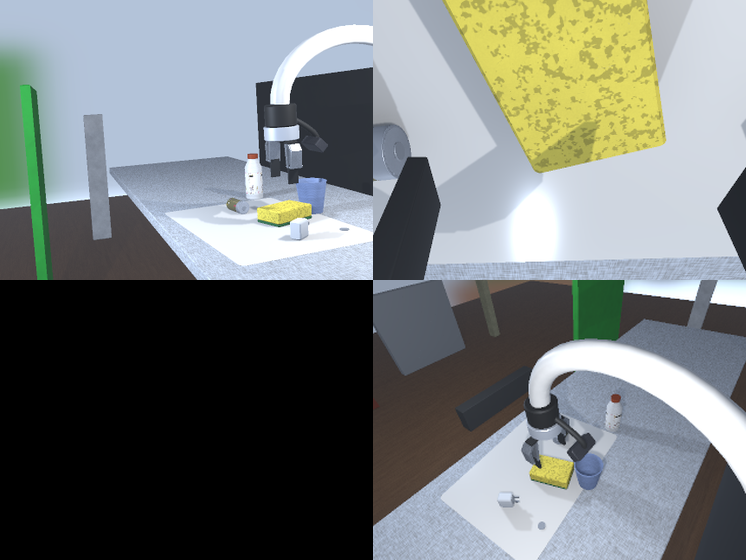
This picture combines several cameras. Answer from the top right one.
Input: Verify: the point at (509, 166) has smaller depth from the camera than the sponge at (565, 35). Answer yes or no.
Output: No
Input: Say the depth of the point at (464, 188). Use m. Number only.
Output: 0.252
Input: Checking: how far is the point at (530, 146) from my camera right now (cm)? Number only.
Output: 17.7
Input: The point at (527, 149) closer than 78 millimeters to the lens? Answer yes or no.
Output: No
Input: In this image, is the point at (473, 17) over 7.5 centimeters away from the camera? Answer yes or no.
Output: Yes
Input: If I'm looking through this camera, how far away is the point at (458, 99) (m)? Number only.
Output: 0.197
